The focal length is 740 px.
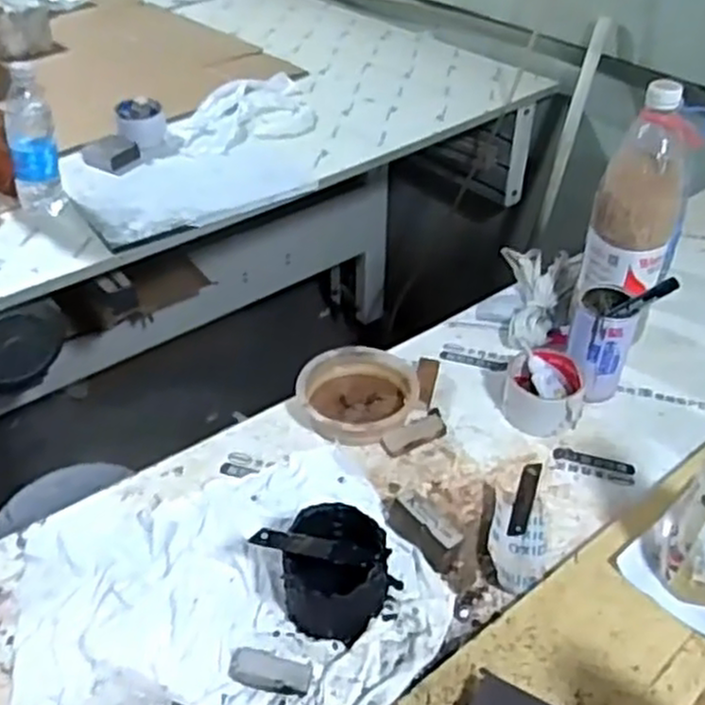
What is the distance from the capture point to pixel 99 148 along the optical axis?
120.4cm

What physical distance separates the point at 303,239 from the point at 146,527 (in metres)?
1.192

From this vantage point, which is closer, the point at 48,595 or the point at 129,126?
the point at 48,595

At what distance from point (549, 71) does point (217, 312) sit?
89.1 cm

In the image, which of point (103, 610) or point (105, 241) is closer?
point (103, 610)

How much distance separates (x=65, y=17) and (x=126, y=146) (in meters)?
0.752

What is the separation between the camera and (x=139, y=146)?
4.075 feet

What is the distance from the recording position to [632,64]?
4.264 ft

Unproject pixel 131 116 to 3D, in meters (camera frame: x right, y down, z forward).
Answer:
(-0.371, -0.397, 1.249)

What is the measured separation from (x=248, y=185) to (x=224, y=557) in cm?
65.0

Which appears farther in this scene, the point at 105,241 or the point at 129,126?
the point at 129,126

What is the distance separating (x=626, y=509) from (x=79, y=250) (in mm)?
776

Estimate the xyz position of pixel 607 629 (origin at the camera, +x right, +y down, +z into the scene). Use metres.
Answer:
(0.210, 0.229, 0.612)

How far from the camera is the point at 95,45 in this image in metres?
1.637

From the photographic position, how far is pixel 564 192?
1.421 meters

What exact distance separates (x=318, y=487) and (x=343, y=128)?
800 mm

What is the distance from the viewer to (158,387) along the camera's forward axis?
1954mm

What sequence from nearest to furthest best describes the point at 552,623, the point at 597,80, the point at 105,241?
the point at 552,623
the point at 105,241
the point at 597,80

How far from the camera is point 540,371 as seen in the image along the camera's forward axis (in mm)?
803

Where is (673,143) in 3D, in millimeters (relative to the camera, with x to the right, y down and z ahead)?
(323, -210, 746)

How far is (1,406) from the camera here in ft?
4.940

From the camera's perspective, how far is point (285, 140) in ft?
4.230

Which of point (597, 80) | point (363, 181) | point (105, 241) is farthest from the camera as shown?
point (363, 181)
